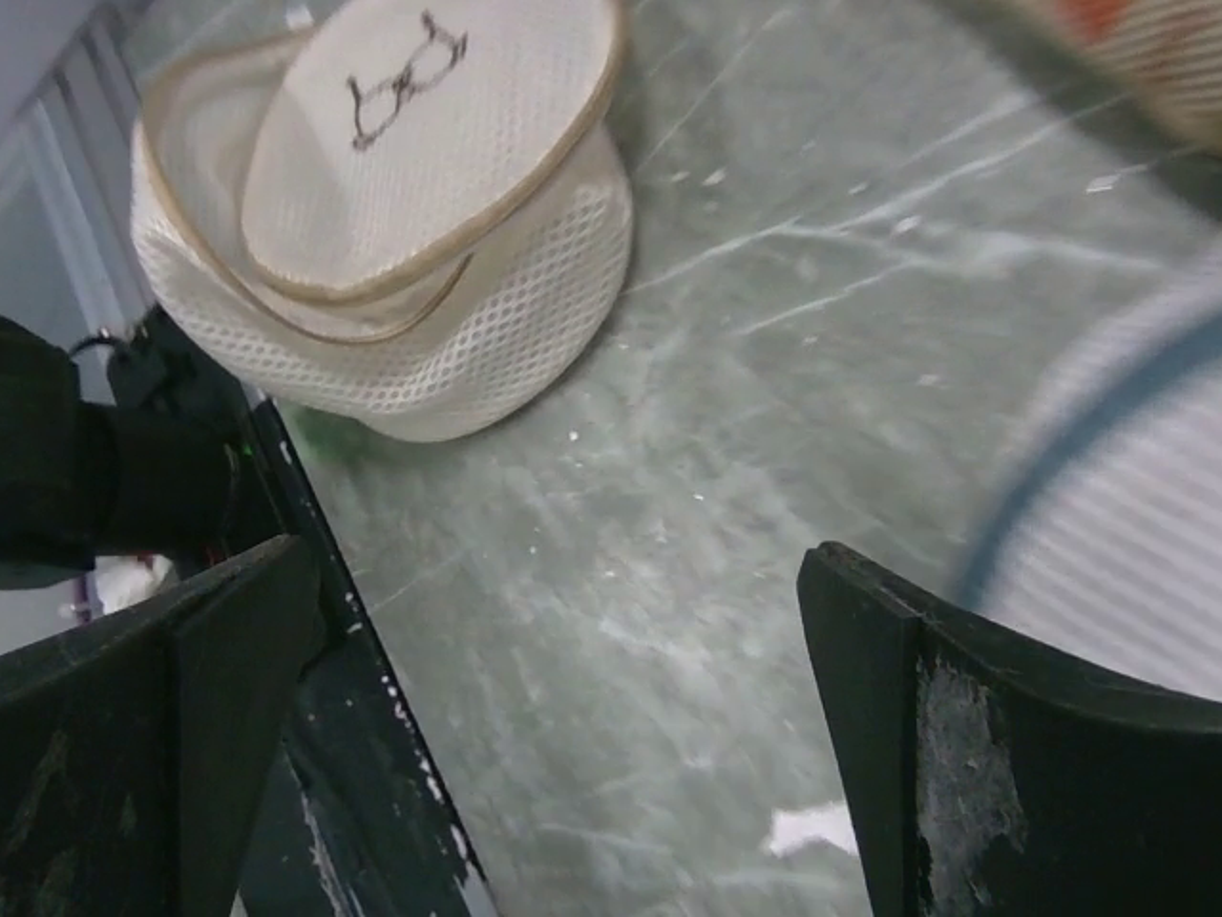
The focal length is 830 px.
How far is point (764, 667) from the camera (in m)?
0.263
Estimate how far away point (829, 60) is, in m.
0.270
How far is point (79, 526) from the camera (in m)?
0.280
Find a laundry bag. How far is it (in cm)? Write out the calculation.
Pixel: (384, 209)
Endpoints: (132, 220), (631, 220)
Apparent size = 631 - 132 = 499 px
Physical size ≈ 16.0 cm
Depth = focal length × physical size / apparent size = 830 × 16.0 / 499 = 26.6 cm
